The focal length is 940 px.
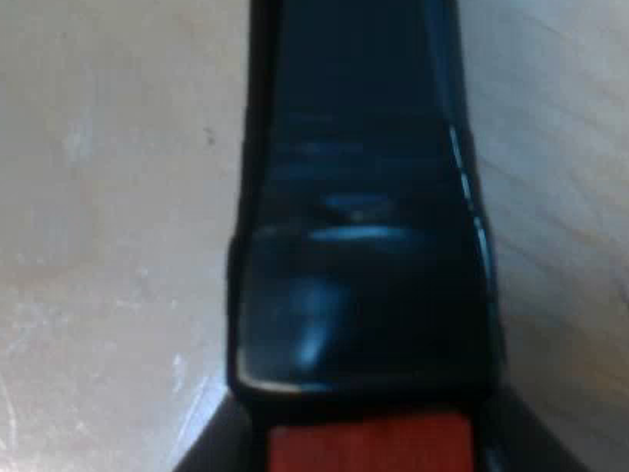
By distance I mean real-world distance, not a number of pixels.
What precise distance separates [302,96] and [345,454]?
1.34 inches

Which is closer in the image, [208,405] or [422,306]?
[422,306]

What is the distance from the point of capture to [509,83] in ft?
0.453

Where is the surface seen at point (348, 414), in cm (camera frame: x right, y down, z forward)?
(0.3, 1.6, 8.6)

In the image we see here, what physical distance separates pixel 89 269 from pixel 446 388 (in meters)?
0.067

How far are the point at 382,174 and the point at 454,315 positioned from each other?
0.015 m

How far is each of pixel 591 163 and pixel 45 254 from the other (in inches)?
3.13

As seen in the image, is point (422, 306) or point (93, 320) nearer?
point (422, 306)

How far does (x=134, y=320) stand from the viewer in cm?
13.4

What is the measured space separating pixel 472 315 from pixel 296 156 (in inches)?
0.89

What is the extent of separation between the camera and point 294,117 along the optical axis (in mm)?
91

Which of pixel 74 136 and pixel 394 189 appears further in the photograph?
pixel 74 136

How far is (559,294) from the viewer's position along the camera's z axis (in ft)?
0.435

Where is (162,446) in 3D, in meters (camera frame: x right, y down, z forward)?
(-0.021, 0.029, 0.131)

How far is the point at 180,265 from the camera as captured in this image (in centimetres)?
13.5

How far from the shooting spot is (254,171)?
0.090 metres

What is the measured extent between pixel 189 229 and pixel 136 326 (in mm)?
16

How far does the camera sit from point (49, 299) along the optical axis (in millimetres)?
135

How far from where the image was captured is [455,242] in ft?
0.289

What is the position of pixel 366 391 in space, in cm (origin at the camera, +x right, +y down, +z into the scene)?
(0.5, 1.4, 8.5)

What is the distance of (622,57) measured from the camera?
5.44 inches
